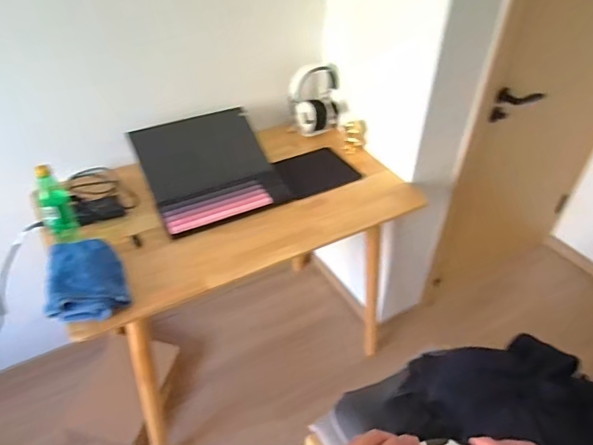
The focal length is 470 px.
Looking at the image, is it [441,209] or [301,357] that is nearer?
[441,209]

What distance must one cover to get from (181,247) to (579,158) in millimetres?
1820

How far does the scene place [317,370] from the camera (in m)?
2.107

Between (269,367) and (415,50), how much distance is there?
1.420 m

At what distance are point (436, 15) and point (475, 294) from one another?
3.953 ft

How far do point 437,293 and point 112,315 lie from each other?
4.466 ft

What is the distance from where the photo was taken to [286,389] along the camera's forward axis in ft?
6.764

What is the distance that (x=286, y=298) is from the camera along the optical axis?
2.108 meters

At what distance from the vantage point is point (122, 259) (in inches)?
44.17

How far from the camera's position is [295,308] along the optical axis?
2123 mm

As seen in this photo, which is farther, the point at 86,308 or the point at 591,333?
the point at 591,333

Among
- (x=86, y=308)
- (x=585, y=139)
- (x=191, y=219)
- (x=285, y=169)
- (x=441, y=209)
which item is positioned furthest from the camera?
(x=585, y=139)

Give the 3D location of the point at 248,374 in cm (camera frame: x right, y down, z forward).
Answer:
(-20.8, 65.9, 201.7)

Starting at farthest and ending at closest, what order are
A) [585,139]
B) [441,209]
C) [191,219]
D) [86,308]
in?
[585,139] → [441,209] → [191,219] → [86,308]

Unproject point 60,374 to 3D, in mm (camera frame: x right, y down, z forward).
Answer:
(-833, 534, 1642)

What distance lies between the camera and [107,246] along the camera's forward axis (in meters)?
1.111

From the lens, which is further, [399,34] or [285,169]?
[285,169]

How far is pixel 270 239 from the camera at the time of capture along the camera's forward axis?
3.980ft

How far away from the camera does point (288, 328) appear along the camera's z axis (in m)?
2.102

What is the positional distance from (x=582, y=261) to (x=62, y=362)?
242.7 cm

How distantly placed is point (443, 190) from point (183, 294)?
0.950 meters

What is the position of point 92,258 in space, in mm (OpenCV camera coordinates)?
(-461, 81, 1053)

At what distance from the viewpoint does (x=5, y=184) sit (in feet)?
6.068
